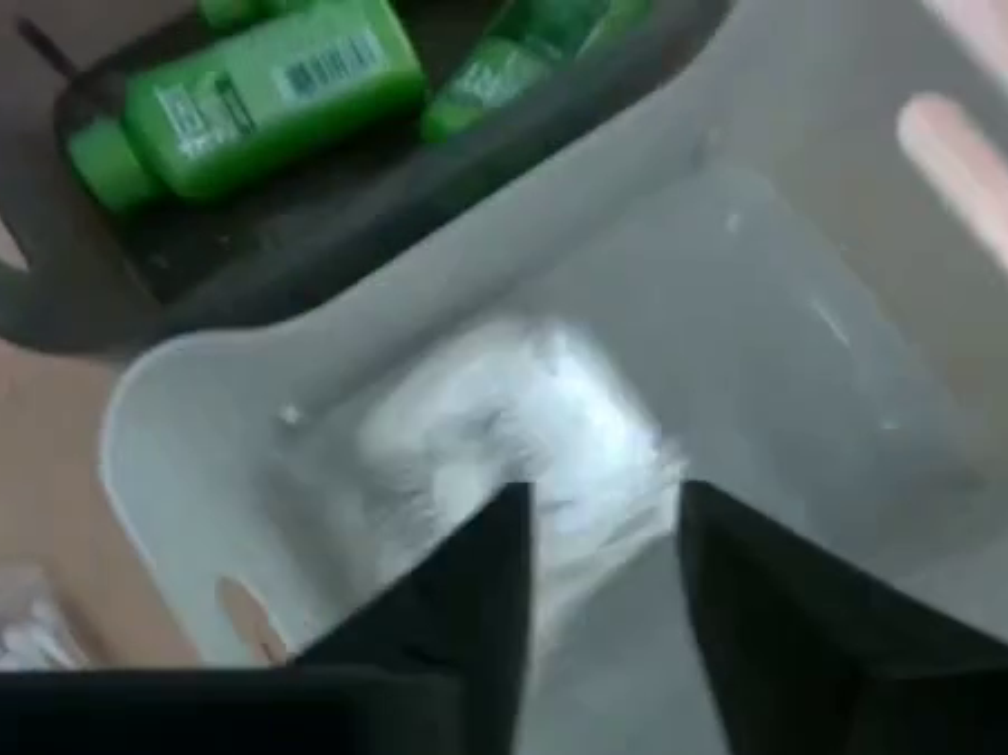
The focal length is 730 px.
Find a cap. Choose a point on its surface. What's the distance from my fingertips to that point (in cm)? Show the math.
Where the fingertips would meet: at (623, 525), depth: about 10.9 cm
Cap: at (119, 179), depth: about 20.0 cm
Ahead = object depth - fingertip depth = 20.0 - 10.9 = 9.1 cm
Right of the fingertips: about -13.0 cm
Down from the fingertips: about -8.0 cm
Total distance = sqrt(ahead^2 + right^2 + down^2) = sqrt(9.1^2 + (-13.0)^2 + (-8.0)^2) = 17.8 cm
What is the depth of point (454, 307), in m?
0.201
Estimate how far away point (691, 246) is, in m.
0.225
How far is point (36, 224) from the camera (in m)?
0.220
